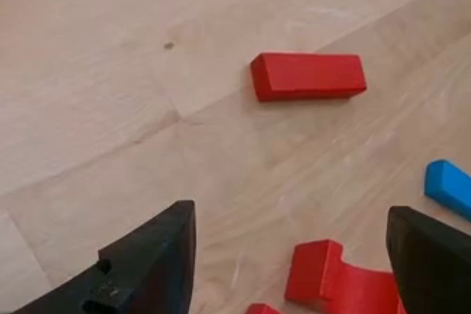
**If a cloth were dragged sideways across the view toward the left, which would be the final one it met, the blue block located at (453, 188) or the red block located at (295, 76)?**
The red block.

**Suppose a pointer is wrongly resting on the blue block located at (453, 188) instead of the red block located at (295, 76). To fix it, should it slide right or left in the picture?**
Left.

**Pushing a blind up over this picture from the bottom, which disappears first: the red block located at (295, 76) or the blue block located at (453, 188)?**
The blue block.

